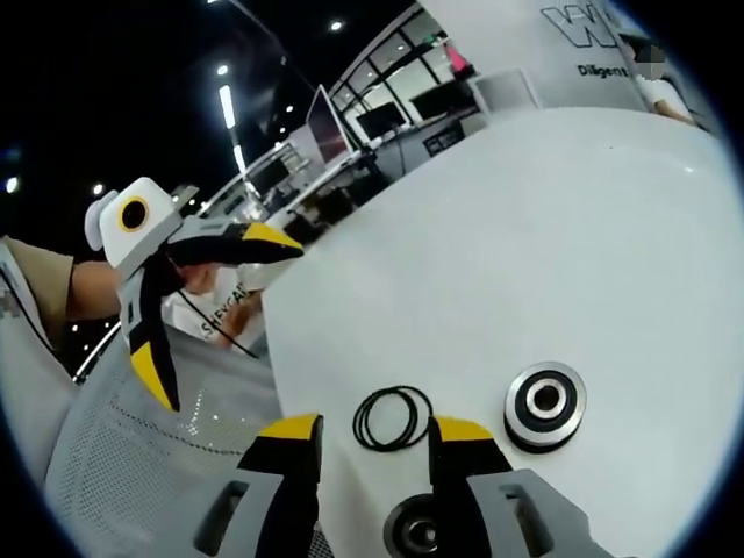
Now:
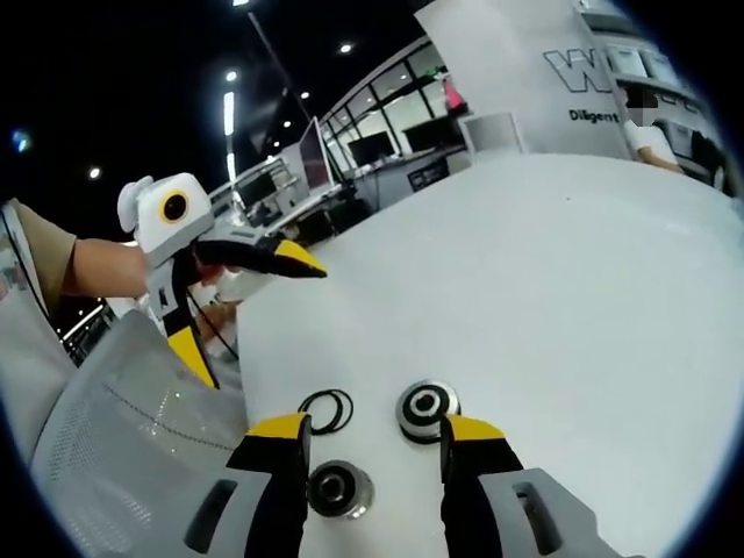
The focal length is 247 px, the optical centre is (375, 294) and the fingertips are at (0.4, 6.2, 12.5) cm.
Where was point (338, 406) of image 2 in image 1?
[411, 408]
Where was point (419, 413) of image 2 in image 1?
[538, 412]
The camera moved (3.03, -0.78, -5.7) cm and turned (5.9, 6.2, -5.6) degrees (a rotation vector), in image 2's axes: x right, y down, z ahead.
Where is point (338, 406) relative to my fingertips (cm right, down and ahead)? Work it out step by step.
In image 1: (411, 408)
Lens distortion: small
Corrected for the turn = (411, 408) rotated by (-5.9, -6.2, 5.6) degrees = (372, 441)
Parallax in y = 441 − 406 = 35 px
Pixels from centre = 441 − 294 = 147 px
Depth = (focal length × move down − pixels from centre × move ahead) / parallax = (247 × (-0.78) − 147 × (-5.7)) / 35 = (-192.66 − (-837.9)) / 35 = 645.24 / 35 = 18.4 cm
Right of the camera ≈ -2.9 cm
Down from the camera ≈ 9.0 cm
Offset = (right, down, depth) − fingertips = (-2.9, 9.0, 18.4) − (0.4, 6.2, 12.5) = (-3.3, 2.8, 5.9) cm
Would closing now pinch that exact spot? no
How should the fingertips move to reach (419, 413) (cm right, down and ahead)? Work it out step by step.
In image 1: (538, 412)
Lens distortion: too large to triangulate
Estimated depth ≈ 14.0 cm
Right of the camera ≈ 2.7 cm
Down from the camera ≈ 7.4 cm
Offset = (right, down, depth) − fingertips = (2.7, 7.4, 14.0) − (0.4, 6.2, 12.5) = (2.3, 1.2, 1.5) cm
Would closing now pinch that exact spot? maybe
